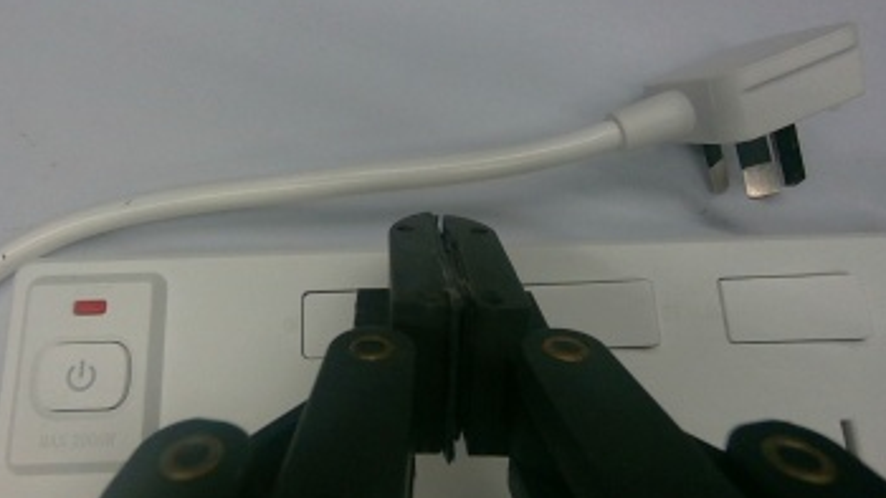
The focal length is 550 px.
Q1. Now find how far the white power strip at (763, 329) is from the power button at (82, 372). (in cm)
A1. Around 13.9 centimetres.

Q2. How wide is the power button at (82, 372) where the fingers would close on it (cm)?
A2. Around 1.8 centimetres.

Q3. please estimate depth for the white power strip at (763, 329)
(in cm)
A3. Around 11.3 centimetres.

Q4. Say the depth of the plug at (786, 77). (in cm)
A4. Around 11.6 centimetres.

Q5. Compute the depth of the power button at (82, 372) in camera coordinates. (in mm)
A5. Around 109 millimetres.

